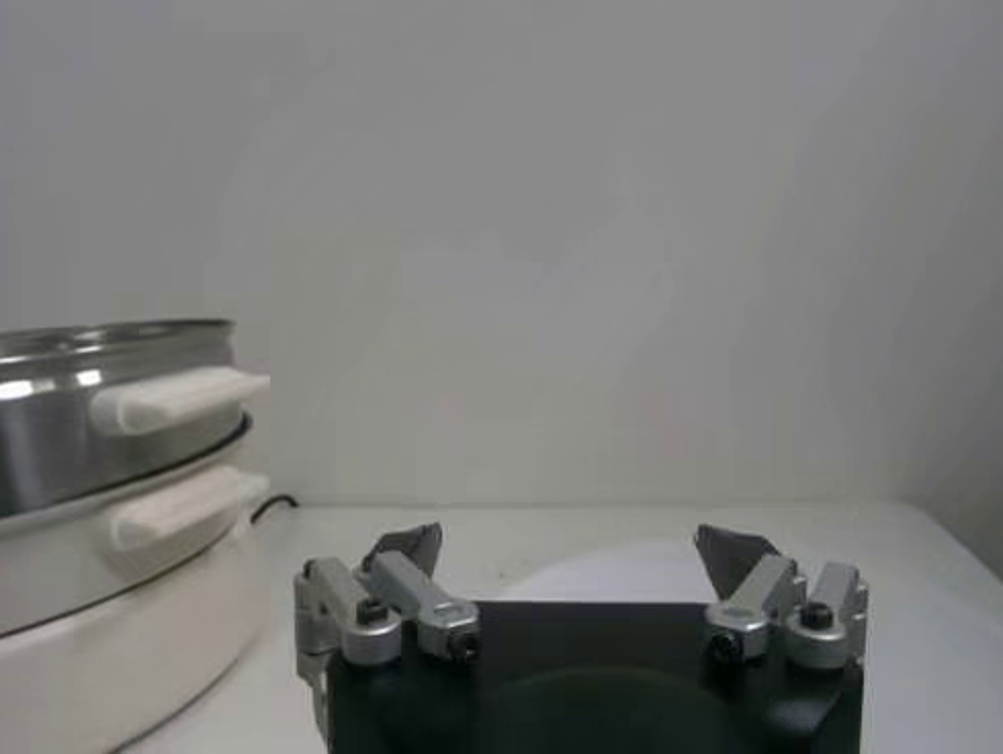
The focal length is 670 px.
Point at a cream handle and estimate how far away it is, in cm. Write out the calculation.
Pixel: (144, 406)
Endpoints: (91, 417), (269, 381)
Size in the image = sqrt((269 - 91)^2 + (417 - 381)^2) = 182 px
Real size ≈ 9.3 cm
Distance = focal length * real size / size in the image = 670 * 9.3 / 182 = 34.2 cm
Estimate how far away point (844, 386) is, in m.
0.621
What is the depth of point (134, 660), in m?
0.358
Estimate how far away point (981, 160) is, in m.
0.567
